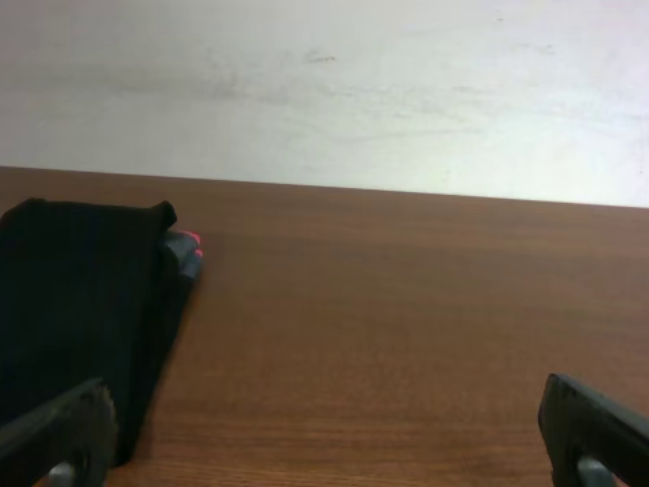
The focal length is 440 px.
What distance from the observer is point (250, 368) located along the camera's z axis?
0.33 m

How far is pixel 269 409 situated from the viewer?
29.9 centimetres

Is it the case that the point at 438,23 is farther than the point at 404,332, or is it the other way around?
the point at 438,23

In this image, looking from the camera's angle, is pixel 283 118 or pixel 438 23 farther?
pixel 283 118

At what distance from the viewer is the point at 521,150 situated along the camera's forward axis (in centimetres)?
58.9

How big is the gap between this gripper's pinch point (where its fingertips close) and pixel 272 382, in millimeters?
238

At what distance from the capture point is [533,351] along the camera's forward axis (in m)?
0.36

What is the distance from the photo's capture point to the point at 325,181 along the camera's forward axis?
0.63 metres

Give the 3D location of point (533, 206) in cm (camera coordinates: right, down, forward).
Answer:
(29.2, -5.2, 60.5)

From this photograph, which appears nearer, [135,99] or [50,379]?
[50,379]

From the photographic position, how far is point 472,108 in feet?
1.86

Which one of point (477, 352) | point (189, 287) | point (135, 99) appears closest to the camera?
point (477, 352)

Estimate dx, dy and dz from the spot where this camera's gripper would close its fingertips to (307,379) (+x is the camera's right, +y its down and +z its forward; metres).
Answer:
(-0.013, 0.066, 0.228)

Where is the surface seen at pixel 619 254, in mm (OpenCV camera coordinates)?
(345, 13, 501)

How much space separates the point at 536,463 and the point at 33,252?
0.40 metres

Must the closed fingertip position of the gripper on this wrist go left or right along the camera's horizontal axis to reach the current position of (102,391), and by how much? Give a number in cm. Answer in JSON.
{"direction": "left", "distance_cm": 4.7}

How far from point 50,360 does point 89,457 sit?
0.807 feet

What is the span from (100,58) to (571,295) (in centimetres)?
61.5

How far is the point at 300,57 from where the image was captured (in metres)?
0.55

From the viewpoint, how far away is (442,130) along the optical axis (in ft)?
1.91

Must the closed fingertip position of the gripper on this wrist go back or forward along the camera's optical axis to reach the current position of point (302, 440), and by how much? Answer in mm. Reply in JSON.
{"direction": "forward", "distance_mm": 184}

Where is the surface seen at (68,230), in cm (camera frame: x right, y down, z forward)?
(-22.4, -1.1, 38.6)

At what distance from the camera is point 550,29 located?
0.52 metres

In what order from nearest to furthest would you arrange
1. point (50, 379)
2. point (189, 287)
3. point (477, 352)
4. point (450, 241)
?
point (50, 379) < point (477, 352) < point (189, 287) < point (450, 241)

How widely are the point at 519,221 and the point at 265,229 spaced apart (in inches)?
12.78

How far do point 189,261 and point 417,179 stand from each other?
344mm

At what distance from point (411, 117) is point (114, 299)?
421 millimetres
